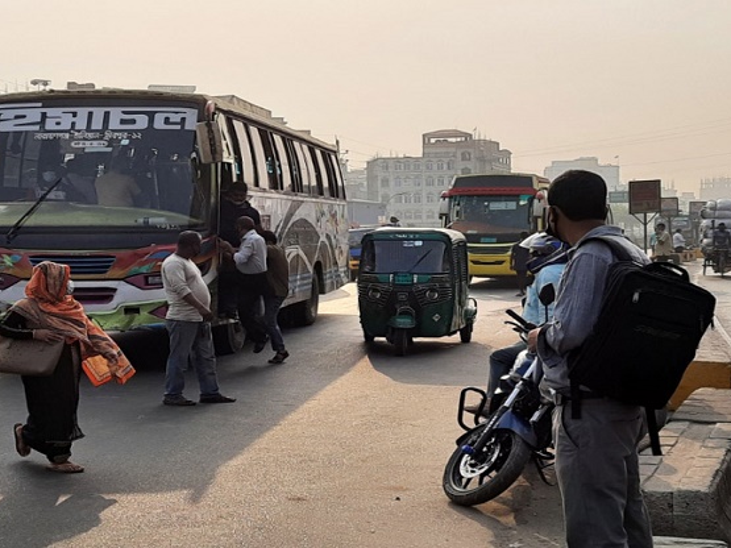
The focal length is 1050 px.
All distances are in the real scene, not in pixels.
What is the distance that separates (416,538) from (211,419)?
3894 mm

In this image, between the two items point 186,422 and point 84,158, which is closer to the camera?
point 186,422

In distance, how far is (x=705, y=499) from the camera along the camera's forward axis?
5639 mm

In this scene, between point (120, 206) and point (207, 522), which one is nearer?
point (207, 522)

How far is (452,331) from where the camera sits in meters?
14.1

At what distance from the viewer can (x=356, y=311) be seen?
835 inches

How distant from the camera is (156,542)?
5.63 metres

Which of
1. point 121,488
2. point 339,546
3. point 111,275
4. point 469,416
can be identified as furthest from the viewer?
point 111,275

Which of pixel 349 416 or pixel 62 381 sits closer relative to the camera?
pixel 62 381

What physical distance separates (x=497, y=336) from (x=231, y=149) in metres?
5.25

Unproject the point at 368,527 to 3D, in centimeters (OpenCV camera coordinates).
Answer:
(2, 143, 594)

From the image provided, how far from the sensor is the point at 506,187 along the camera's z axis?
29387mm

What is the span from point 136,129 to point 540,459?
7153mm

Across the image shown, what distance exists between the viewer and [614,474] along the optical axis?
3.64 meters

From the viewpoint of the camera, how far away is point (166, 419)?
9.26m

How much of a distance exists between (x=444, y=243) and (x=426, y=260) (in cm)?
37

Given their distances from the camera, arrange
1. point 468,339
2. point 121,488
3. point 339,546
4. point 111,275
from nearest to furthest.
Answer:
point 339,546
point 121,488
point 111,275
point 468,339

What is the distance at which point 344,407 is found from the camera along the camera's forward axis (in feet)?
32.7

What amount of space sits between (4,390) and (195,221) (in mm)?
2752

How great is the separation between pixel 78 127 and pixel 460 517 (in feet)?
25.2

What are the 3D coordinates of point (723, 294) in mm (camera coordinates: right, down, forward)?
(9509, 542, 27702)

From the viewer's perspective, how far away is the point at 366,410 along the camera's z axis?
9.84m

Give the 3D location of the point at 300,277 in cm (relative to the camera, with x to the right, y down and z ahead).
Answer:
(-105, 5, 1725)
